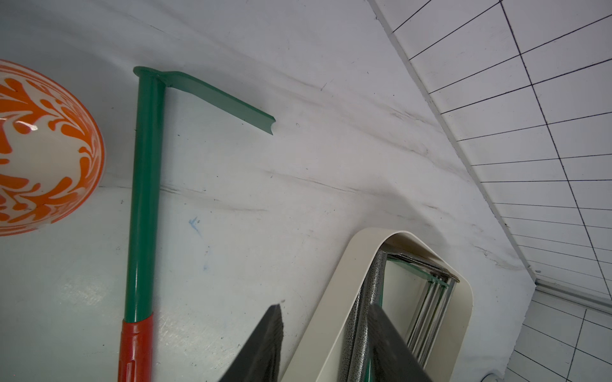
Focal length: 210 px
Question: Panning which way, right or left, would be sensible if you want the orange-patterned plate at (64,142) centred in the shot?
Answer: Left.

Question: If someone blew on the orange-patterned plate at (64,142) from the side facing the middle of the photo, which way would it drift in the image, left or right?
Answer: Left.

